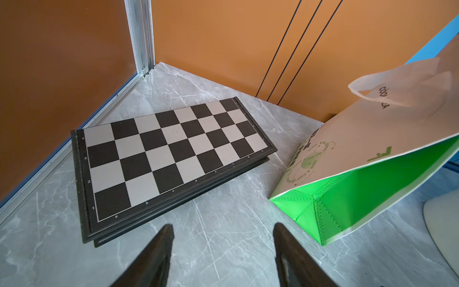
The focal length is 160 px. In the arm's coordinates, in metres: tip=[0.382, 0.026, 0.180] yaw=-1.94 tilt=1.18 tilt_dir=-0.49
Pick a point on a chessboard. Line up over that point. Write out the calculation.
Chessboard: at (169, 153)
Going straight down, the gripper lands at: (192, 261)
Gap right in the picture ~ -0.059 m
Gap up in the picture ~ 0.130 m
Picture right, in the arm's axes = (cos(yaw), sin(yaw)) = (cos(-1.94), sin(-1.94)) = (-0.361, -0.933)
Picture up, in the arm's axes = (-sin(yaw), cos(yaw)) = (0.933, -0.361)
Move = gap right * picture right + gap up * picture up = -0.059 * (-0.361, -0.933) + 0.130 * (0.933, -0.361) = (0.143, 0.008) m
Goal = tip + move = (0.382, 0.026) + (0.143, 0.008) = (0.525, 0.034) m
Length of the move = sqrt(0.143**2 + 0.008**2) = 0.143 m
Lined up before the move (within 0.02 m)? 0.143 >= 0.02, so no
